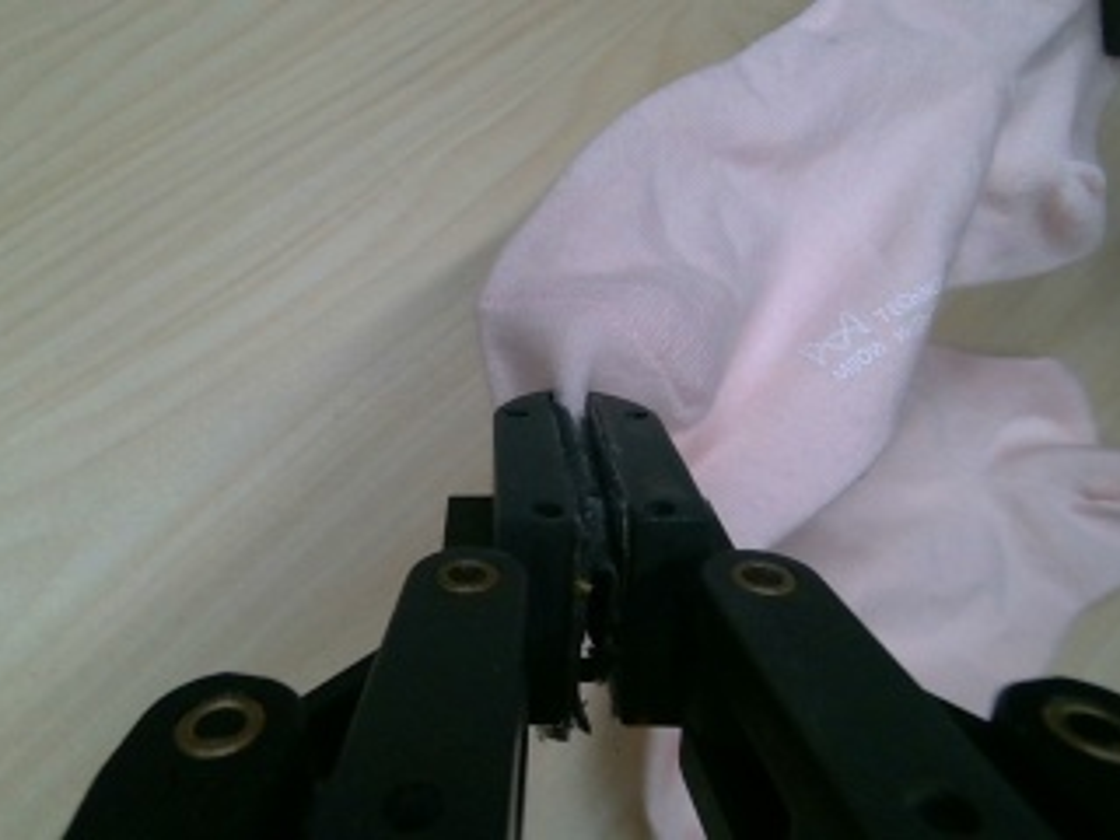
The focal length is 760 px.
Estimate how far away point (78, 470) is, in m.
0.184
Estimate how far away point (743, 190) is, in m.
0.123
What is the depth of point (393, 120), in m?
0.235
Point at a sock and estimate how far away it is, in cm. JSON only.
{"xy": [736, 250], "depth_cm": 11.9}
